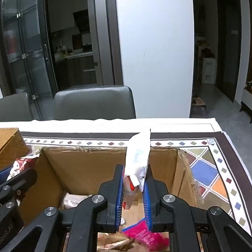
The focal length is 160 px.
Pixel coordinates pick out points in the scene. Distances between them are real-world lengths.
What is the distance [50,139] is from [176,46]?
3.567 ft

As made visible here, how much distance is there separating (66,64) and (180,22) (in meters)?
2.870

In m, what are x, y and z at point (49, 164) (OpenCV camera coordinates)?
(-0.139, 0.070, 0.257)

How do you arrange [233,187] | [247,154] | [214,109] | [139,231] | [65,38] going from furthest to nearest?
[65,38] > [214,109] > [247,154] > [233,187] > [139,231]

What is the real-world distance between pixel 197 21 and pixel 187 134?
12.341ft

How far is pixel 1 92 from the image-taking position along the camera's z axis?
58.72 inches

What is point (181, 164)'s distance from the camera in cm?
20.3

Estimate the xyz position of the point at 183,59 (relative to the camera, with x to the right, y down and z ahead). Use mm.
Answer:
(453, -533, 1116)

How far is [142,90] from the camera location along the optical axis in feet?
4.289

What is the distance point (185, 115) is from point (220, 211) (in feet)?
4.661

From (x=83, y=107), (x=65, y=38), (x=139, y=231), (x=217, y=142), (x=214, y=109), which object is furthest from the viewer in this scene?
(x=65, y=38)

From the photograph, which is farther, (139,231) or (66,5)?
(66,5)

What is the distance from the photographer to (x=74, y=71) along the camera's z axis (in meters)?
3.238

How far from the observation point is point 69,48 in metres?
3.307

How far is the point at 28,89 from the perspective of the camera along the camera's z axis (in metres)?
1.565

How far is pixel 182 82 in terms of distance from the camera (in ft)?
4.014

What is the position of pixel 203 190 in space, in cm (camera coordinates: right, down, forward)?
(17.3, 14.5, 30.0)

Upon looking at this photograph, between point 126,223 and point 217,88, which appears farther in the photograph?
point 217,88

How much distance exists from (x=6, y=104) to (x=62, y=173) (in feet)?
2.735

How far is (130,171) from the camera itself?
0.328 ft

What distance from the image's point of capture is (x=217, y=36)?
2405mm

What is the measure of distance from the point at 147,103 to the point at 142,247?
1234mm

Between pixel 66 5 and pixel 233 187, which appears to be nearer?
pixel 233 187
